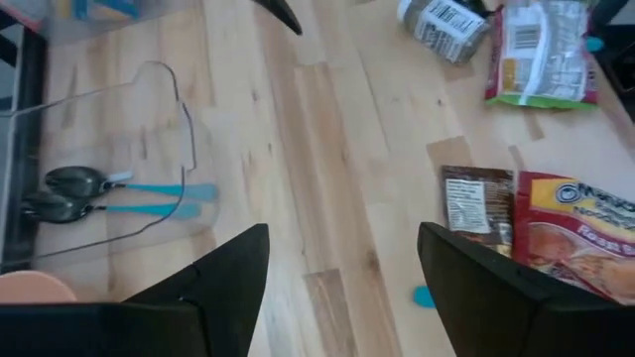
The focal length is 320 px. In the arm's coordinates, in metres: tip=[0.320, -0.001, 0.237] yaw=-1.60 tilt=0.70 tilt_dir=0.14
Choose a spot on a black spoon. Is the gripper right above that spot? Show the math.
Black spoon: at (50, 207)
Going straight down, the gripper lands at: (363, 277)
Offset right in the image ≈ -0.356 m
Offset up in the image ≈ 0.076 m
Image right, in the arm's axes = (cos(yaw), sin(yaw)) = (cos(-1.60), sin(-1.60)) = (-0.029, -1.000)
Image up, in the arm's axes = (-sin(yaw), cos(yaw)) = (1.000, -0.029)
Move = offset right × image right + offset up × image up = -0.356 × (-0.029, -1.000) + 0.076 × (1.000, -0.029) = (0.086, 0.354) m
Goal = tip + move = (0.320, -0.001) + (0.086, 0.354) = (0.406, 0.353) m
Distance to move = √(0.086² + 0.354²) = 0.364 m
Lined up (within 0.02 m)? 0.364 ≥ 0.02, so no
